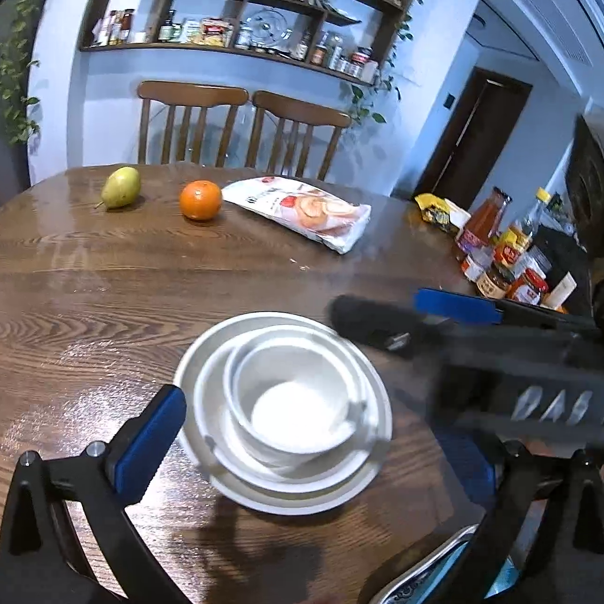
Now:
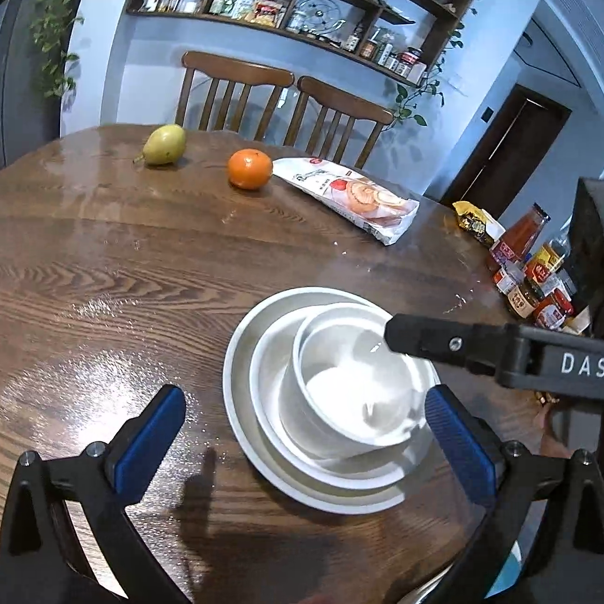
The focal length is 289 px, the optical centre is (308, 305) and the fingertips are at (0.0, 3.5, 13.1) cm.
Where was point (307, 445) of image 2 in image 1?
[264, 458]
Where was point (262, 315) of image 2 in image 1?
[204, 346]
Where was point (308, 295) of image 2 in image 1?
[246, 321]
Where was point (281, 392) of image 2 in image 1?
[230, 418]
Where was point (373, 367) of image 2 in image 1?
[312, 380]
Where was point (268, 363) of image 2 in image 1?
[209, 395]
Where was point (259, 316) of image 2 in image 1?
[201, 347]
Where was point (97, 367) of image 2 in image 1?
[80, 404]
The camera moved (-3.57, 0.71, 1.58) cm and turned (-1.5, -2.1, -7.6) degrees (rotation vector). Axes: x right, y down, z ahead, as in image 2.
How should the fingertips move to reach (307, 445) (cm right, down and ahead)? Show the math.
In image 1: (264, 458)
Lens distortion: too large to triangulate
Depth by eye ≈ 14.0 cm
Right of the camera ≈ -0.1 cm
Down from the camera ≈ 7.4 cm
Offset = (right, down, depth) − fingertips = (-0.1, 7.4, 14.0) − (0.0, 3.5, 13.1) = (-0.1, 3.9, 0.9) cm
Between the fingers? no
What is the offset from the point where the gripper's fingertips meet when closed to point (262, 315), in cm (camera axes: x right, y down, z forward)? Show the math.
In image 1: (204, 346)
Lens distortion: too large to triangulate
Depth by eye ≈ 16.2 cm
Right of the camera = (x − centre x) × depth ÷ focal length = (262 − 308) × 16.2 ÷ 289 = -2.6 cm
Down from the camera = (y − centre y) × depth ÷ focal length = (315 − 305) × 16.2 ÷ 289 = 0.6 cm
Offset = (right, down, depth) − fingertips = (-2.6, 0.6, 16.2) − (0.0, 3.5, 13.1) = (-2.6, -2.9, 3.1) cm
Between the fingers? no
